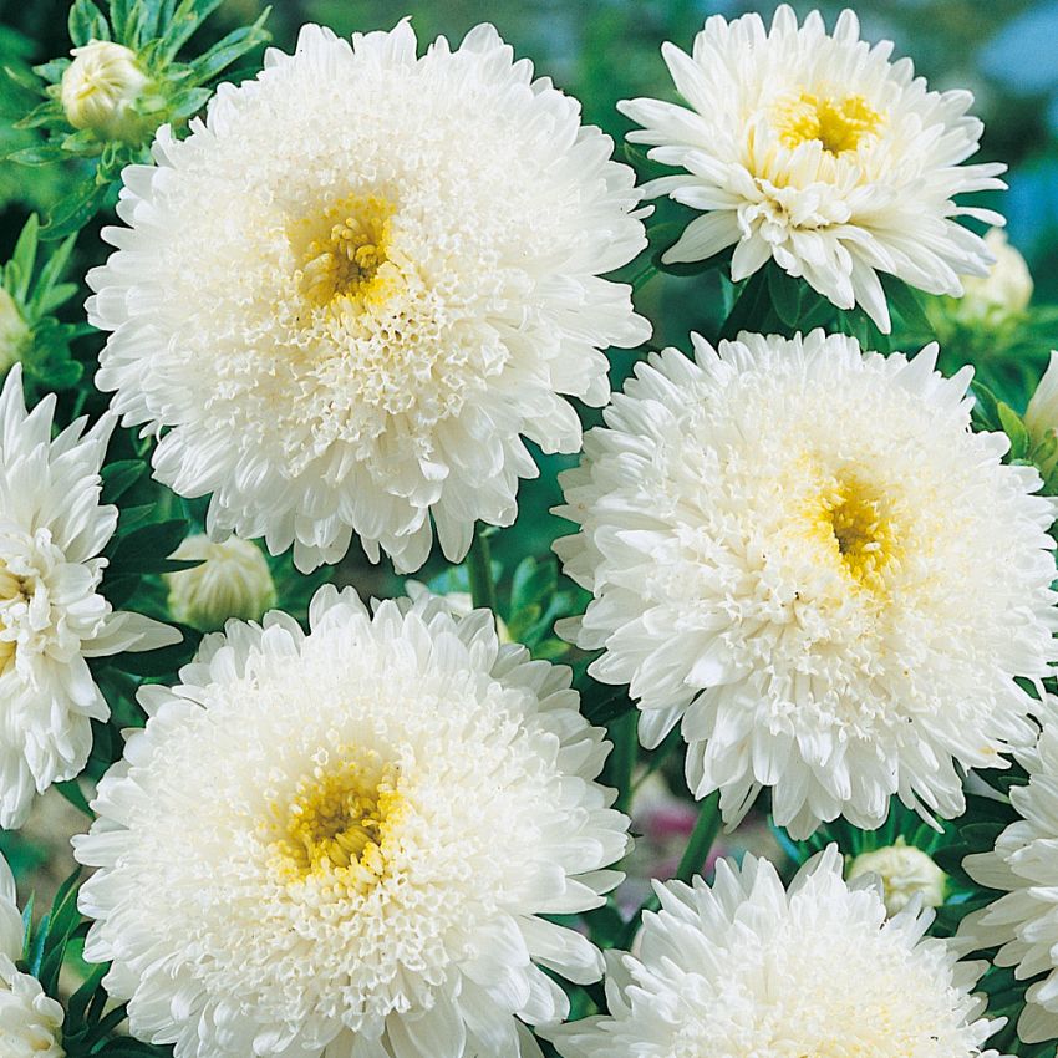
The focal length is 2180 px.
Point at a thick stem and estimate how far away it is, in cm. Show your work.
Position in the image: (481, 571)
Opposite edges: (478, 527), (486, 609)
Apparent size = √((486 − 478)² + (609 − 527)²) = 82 px
Real size ≈ 1.6 cm
Depth = focal length × real size / apparent size = 2180 × 1.6 / 82 = 42.5 cm
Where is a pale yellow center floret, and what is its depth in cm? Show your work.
Position in the image: (339, 822)
Opposite edges: (291, 881), (383, 764)
Apparent size = √((383 − 291)² + (881 − 764)²) = 149 px
Real size ≈ 2.5 cm
Depth = focal length × real size / apparent size = 2180 × 2.5 / 149 = 36.6 cm
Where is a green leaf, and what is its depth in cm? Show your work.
Position in the image: (26, 255)
Opposite edges: (20, 300), (31, 213)
Apparent size = √((31 − 20)² + (300 − 213)²) = 88 px
Real size ≈ 1.9 cm
Depth = focal length × real size / apparent size = 2180 × 1.9 / 88 = 47.1 cm
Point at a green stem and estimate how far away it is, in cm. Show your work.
Position in the image: (686, 860)
Opposite edges: (624, 947), (718, 791)
Apparent size = √((718 − 624)² + (947 − 791)²) = 182 px
Real size ≈ 3.5 cm
Depth = focal length × real size / apparent size = 2180 × 3.5 / 182 = 41.9 cm
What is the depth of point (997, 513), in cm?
38.1
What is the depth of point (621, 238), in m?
0.38
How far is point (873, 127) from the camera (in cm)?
40.5
